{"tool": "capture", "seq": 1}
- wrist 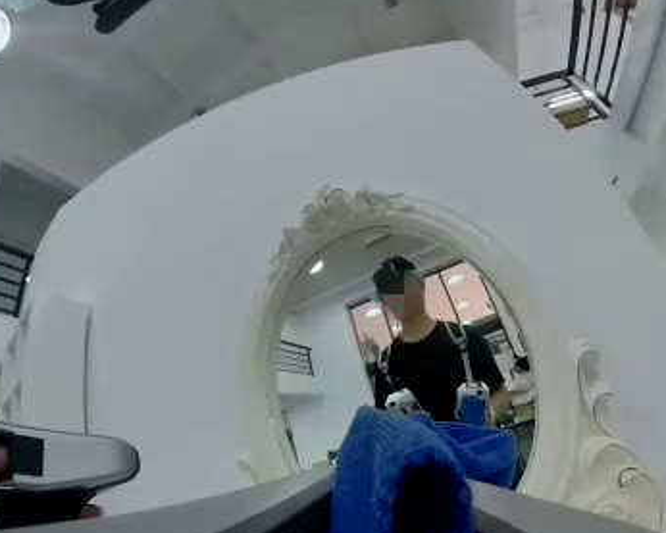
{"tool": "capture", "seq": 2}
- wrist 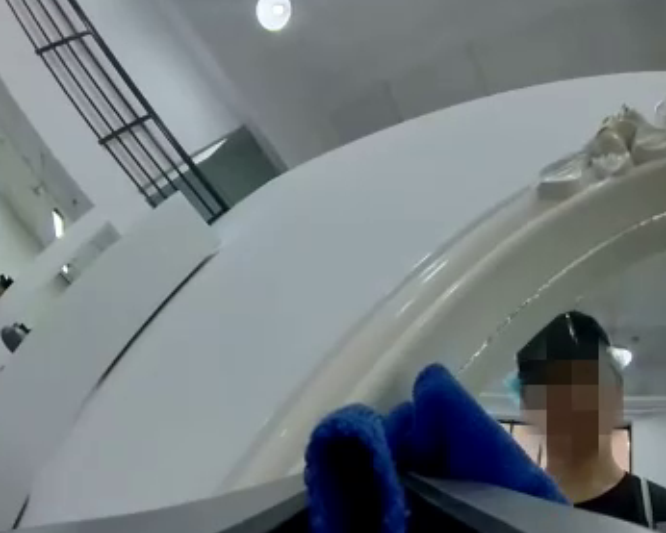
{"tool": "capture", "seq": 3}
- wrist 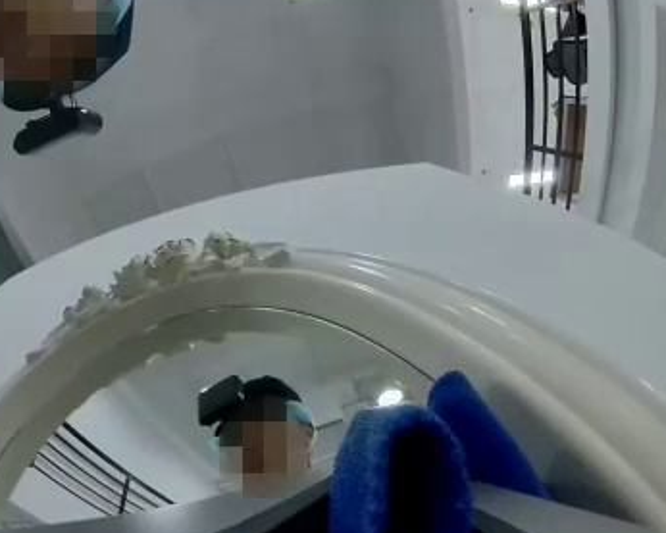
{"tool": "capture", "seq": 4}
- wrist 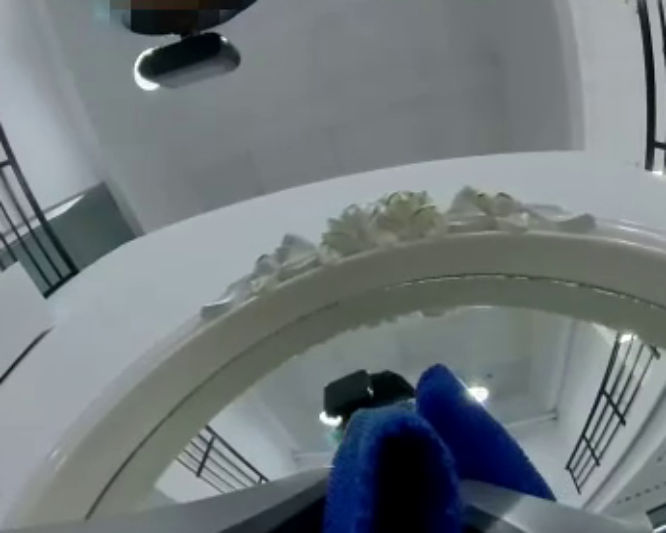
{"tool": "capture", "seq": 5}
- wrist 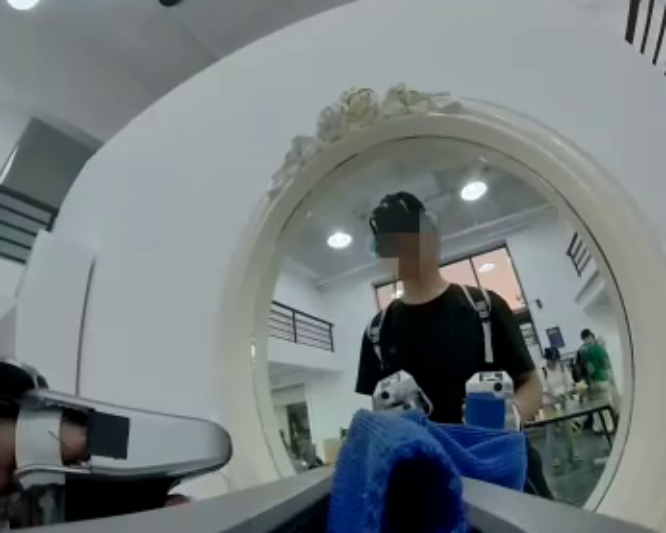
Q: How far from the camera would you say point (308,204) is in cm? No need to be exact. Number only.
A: 48
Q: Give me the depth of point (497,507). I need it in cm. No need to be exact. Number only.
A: 6
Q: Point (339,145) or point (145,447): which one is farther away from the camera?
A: point (339,145)
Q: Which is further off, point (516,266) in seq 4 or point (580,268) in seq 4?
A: point (516,266) in seq 4
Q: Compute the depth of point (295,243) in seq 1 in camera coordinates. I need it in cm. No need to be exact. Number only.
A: 57
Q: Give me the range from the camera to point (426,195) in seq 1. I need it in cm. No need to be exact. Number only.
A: 52
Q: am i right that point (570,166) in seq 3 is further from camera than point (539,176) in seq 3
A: no
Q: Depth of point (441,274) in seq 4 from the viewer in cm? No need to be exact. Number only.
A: 22
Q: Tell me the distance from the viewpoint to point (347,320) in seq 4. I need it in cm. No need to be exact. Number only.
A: 25
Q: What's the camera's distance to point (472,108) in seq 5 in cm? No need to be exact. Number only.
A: 33
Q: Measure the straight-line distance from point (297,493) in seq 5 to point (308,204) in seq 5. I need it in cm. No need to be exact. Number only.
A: 44
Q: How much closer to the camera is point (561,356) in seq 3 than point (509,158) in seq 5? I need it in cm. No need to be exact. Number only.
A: 23
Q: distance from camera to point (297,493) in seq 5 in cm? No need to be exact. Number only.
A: 7
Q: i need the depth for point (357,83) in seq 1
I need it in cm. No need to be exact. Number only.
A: 81
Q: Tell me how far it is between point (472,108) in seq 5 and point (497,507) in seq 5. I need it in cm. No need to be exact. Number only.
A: 40
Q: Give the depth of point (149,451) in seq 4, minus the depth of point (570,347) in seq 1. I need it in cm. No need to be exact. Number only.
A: -13
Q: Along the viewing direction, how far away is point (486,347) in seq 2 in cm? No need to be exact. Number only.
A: 12
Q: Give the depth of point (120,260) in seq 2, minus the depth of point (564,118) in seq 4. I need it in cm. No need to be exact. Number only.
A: -180
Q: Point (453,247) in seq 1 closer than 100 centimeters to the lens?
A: yes
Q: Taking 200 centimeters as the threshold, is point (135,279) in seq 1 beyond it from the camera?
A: no
